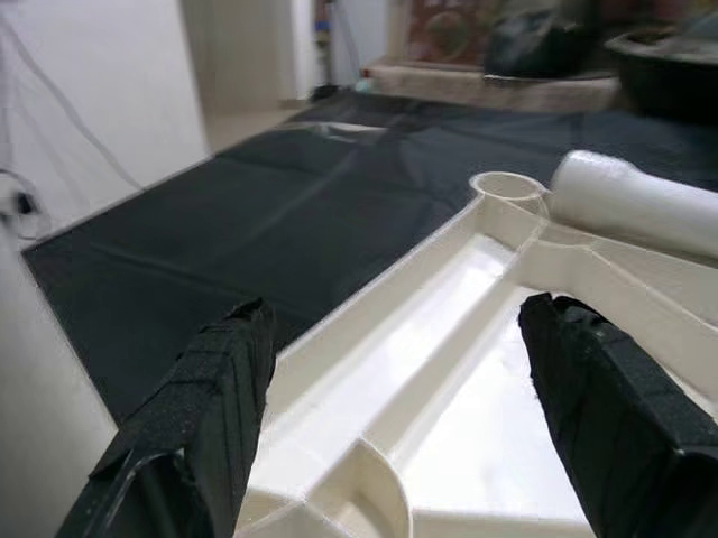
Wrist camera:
* **farther of the spot at pixel 238,359 and the spot at pixel 479,172:** The spot at pixel 479,172.
* **farther from lens, the spot at pixel 439,130 or the spot at pixel 457,306:** The spot at pixel 439,130.
* **the spot at pixel 579,414 observed depth:** 7.8 cm.
